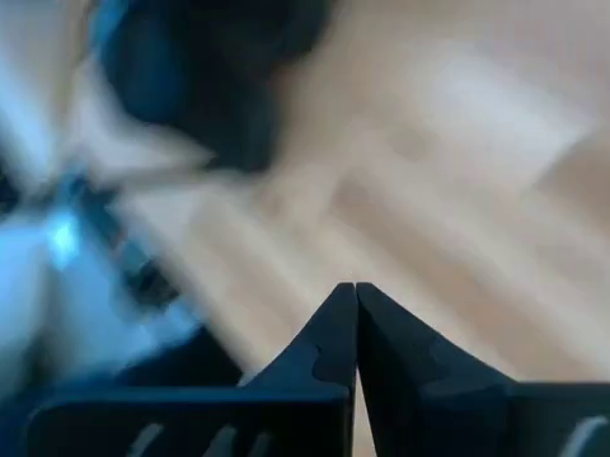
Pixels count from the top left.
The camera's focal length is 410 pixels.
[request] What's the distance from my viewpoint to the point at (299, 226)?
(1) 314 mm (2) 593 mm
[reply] (1)
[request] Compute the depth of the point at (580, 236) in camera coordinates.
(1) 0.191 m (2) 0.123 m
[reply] (1)
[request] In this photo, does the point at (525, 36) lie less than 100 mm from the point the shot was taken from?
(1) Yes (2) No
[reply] (2)
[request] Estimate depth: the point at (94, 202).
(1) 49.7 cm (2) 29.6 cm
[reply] (1)
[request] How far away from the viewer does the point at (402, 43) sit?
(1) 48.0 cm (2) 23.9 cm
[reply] (2)
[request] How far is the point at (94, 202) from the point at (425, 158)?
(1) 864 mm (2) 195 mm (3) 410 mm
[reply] (3)
